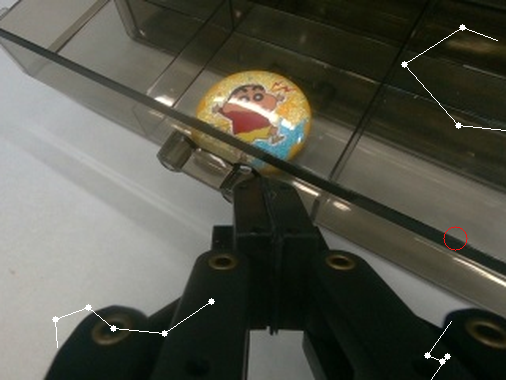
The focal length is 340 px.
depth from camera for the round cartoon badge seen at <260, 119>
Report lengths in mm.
108
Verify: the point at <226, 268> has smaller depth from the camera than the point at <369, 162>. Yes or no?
Yes
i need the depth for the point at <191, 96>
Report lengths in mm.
186
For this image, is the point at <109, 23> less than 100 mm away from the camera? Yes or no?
No
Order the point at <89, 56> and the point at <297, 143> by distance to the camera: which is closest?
point at <297, 143>
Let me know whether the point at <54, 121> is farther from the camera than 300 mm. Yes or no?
No
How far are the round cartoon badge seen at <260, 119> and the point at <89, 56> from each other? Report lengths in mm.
154
